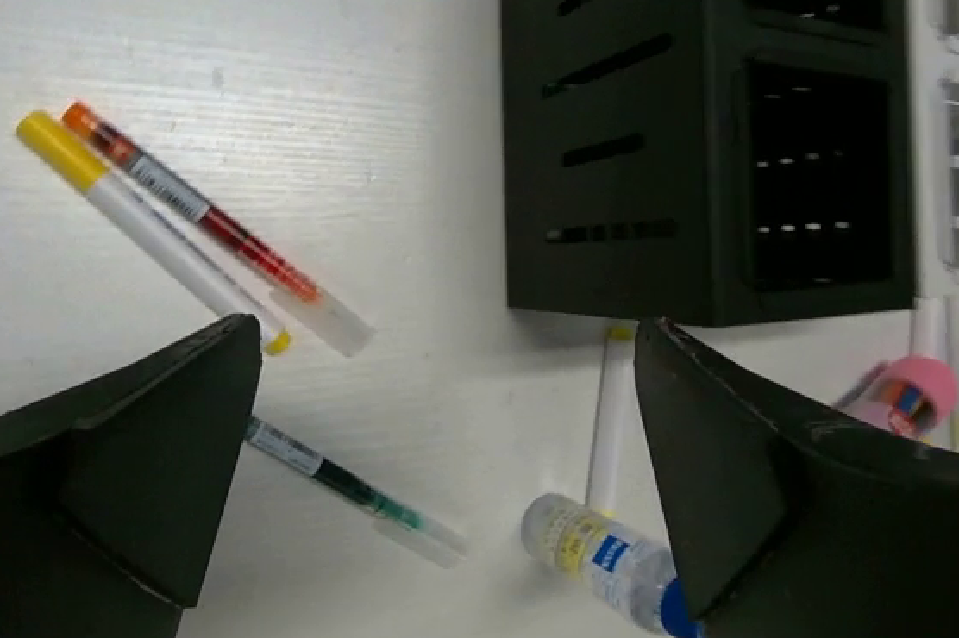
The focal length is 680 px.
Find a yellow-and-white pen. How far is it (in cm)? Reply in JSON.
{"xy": [42, 133], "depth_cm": 23.5}
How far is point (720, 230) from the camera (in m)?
0.21
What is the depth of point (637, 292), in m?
0.24
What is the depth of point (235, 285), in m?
0.27
